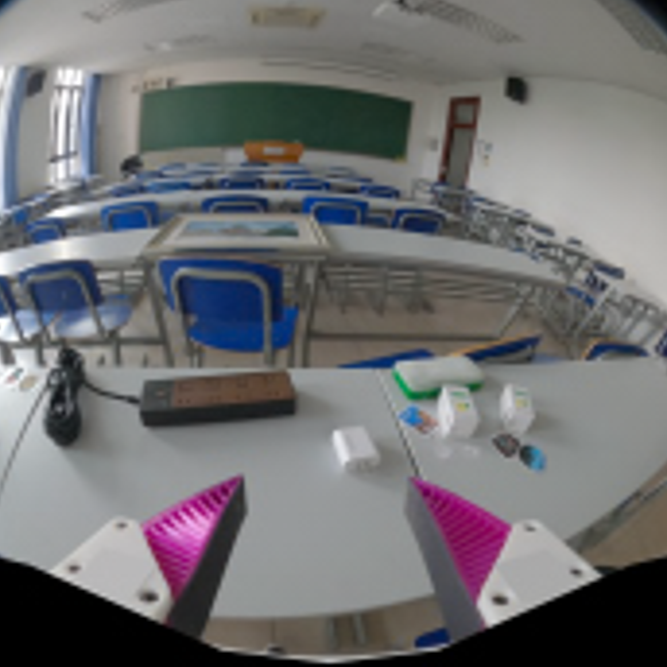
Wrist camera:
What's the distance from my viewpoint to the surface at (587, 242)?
3095 mm
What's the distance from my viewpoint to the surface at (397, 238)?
1380 mm
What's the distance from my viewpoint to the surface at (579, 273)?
2948 mm
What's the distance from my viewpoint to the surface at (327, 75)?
5219 mm
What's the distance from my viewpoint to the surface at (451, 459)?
435 mm
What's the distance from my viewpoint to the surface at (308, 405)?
499 mm
